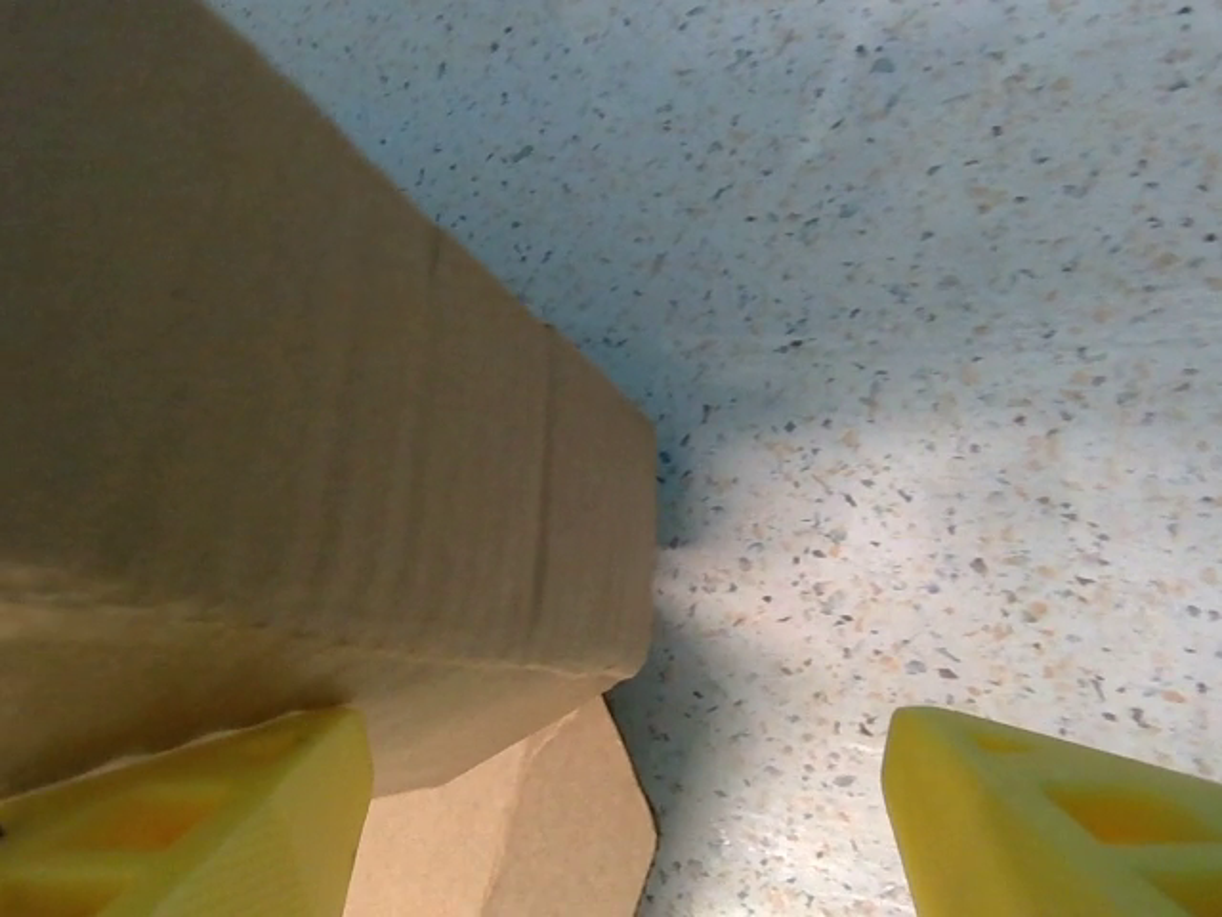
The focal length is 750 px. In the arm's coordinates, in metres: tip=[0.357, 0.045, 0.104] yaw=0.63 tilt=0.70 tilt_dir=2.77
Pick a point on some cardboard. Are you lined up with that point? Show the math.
Cardboard: at (308, 469)
Going straight down, the gripper lands at: (789, 652)
Offset right in the picture ~ -0.019 m
Offset up in the picture ~ 0.033 m
Picture right, in the arm's axes = (cos(yaw), sin(yaw)) = (cos(0.63), sin(0.63)) = (0.808, 0.589)
Picture up, in the arm's axes = (-sin(yaw), cos(yaw)) = (-0.589, 0.808)
Move = offset right * picture right + offset up * picture up = -0.019 * (0.808, 0.589) + 0.033 * (-0.589, 0.808) = (-0.035, 0.015) m
Goal = tip + move = (0.357, 0.045) + (-0.035, 0.015) = (0.322, 0.060) m
Length of the move = sqrt((-0.035)**2 + 0.015**2) = 0.038 m
Lined up (within 0.02 m)? 0.038 >= 0.02, so no
